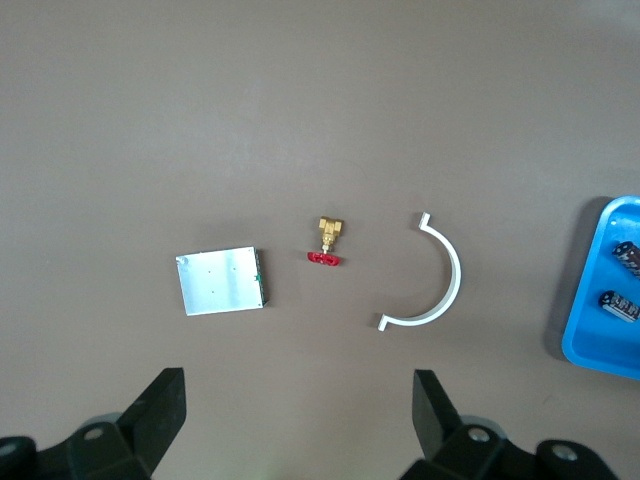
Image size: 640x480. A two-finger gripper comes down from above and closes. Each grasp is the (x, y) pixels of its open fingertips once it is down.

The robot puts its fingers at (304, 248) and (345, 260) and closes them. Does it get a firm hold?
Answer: Yes

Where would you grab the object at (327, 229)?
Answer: [[316, 237], [340, 243]]

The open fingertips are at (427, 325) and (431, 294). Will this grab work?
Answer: Yes

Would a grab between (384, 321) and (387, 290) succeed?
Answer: No

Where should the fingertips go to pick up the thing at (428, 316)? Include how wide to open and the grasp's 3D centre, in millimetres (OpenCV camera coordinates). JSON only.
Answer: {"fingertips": [[440, 285], [459, 292]], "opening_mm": 32, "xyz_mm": [201, 71, 614]}

